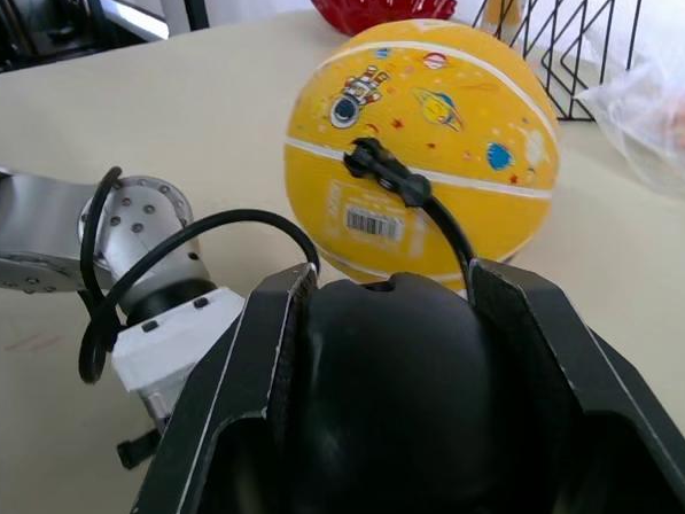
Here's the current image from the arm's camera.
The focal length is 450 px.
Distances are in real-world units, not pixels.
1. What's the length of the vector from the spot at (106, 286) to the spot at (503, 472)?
~24.2 centimeters.
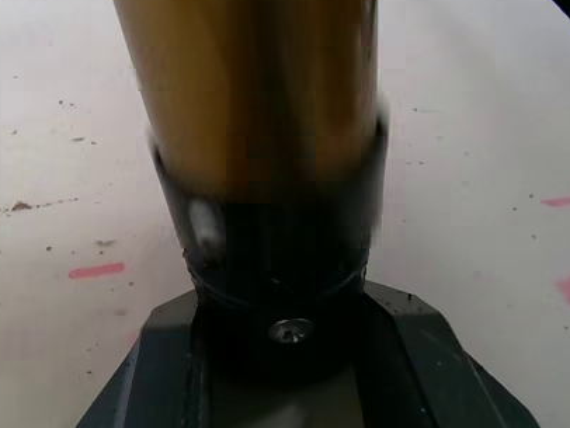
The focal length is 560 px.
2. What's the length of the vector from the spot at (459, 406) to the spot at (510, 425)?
~0.6 centimeters.
